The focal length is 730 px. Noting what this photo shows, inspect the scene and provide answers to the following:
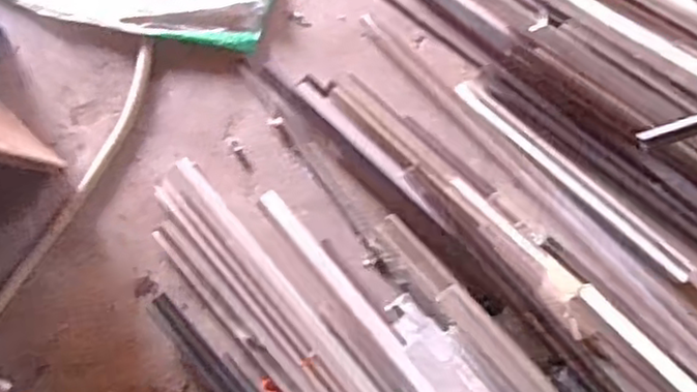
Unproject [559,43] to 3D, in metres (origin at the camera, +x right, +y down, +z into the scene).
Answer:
(0.329, -0.254, 1.287)

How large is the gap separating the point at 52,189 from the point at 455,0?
2.453 feet

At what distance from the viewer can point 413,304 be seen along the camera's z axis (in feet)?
3.738

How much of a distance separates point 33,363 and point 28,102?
1.345ft

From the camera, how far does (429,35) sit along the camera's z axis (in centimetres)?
129.4

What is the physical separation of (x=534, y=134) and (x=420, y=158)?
10.87 inches

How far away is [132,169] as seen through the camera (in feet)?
3.641

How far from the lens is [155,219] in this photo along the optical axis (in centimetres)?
108.7

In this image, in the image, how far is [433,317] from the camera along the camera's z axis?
1.121 meters

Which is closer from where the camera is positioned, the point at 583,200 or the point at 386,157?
the point at 386,157

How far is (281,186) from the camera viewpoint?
1167 millimetres

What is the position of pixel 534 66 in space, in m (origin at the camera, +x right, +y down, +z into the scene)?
(0.290, -0.217, 1.286)

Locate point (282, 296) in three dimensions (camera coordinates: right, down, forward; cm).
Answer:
(-10.3, 14.4, 109.9)

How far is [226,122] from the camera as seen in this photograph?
117.4 centimetres

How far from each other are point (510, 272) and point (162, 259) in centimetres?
47.1

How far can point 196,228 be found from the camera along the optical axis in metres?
1.089

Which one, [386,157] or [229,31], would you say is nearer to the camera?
[386,157]

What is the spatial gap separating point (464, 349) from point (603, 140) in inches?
18.07

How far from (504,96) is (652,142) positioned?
8.78 inches

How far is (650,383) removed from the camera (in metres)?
1.055
